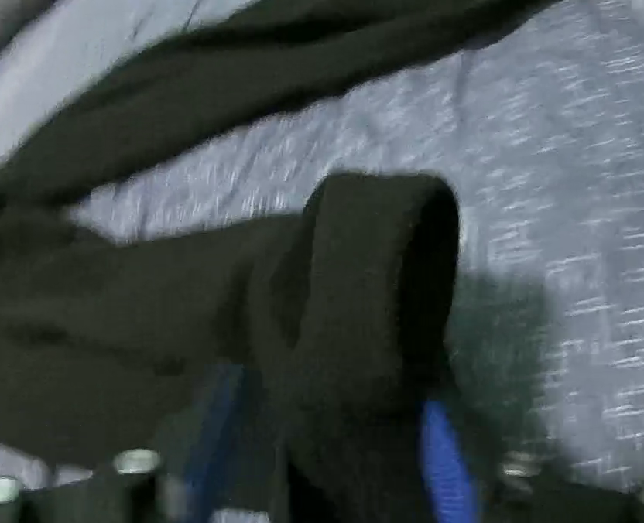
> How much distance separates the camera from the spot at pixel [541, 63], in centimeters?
23.0 centimeters.
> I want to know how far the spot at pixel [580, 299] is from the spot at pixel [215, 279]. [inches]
6.3 inches.
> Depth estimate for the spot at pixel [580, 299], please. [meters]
0.159 meters.
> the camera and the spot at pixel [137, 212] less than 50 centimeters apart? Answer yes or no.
Yes.
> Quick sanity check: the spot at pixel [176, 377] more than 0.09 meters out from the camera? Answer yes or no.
Yes.
